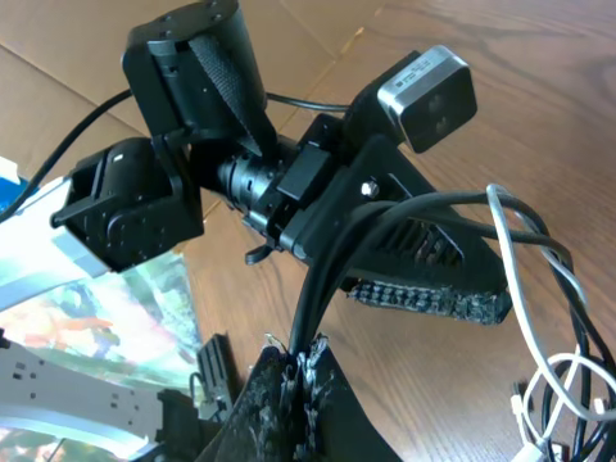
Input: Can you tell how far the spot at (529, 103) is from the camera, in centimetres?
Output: It's 52.8 centimetres away.
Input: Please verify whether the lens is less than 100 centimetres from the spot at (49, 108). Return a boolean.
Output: True
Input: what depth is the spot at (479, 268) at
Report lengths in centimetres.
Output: Its depth is about 16.6 centimetres.
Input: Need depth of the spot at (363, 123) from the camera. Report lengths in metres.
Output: The depth is 0.223 metres.
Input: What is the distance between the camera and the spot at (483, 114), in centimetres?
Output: Its depth is about 56.9 centimetres.
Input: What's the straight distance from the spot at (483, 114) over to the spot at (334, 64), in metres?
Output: About 0.445 metres, straight-line.
